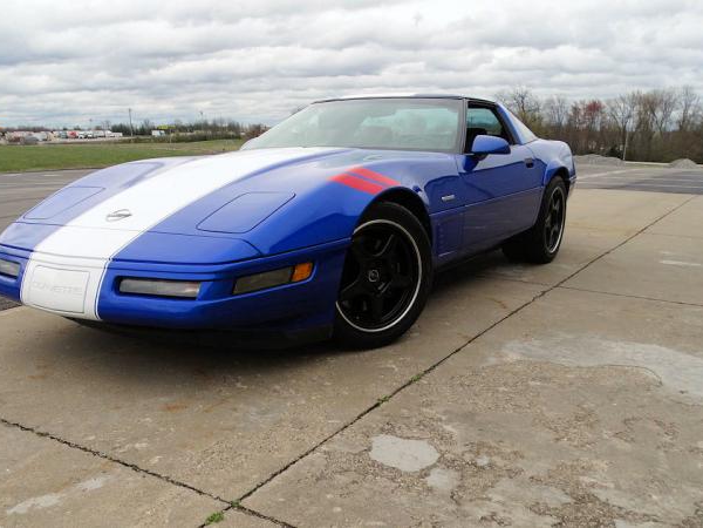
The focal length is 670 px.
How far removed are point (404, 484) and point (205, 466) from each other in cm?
61

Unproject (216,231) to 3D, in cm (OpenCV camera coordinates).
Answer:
(-52, -12, 255)

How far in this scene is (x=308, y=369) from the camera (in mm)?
2846

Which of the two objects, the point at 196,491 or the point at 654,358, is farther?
the point at 654,358

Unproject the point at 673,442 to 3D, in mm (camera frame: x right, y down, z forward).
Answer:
(1051, 585, 2269)

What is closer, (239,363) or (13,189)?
(239,363)

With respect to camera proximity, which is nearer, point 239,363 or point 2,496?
point 2,496

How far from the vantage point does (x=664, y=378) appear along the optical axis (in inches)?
112

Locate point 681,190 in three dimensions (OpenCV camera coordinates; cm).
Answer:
(637, -142, 1343)

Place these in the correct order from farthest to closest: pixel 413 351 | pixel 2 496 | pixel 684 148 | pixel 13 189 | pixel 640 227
pixel 684 148, pixel 13 189, pixel 640 227, pixel 413 351, pixel 2 496

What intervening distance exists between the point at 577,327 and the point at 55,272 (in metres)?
2.53

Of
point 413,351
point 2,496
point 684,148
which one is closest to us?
point 2,496

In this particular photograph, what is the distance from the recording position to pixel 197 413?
2.40m

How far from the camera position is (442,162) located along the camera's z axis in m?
3.61

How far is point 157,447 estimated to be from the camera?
2135mm

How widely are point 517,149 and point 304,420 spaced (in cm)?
291

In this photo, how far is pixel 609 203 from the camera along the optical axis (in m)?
9.97

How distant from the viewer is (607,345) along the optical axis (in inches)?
128

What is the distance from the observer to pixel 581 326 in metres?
3.55

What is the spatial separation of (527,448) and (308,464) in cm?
71

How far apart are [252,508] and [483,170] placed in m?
2.67

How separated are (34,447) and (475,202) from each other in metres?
2.61

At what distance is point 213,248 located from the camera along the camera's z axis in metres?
2.47
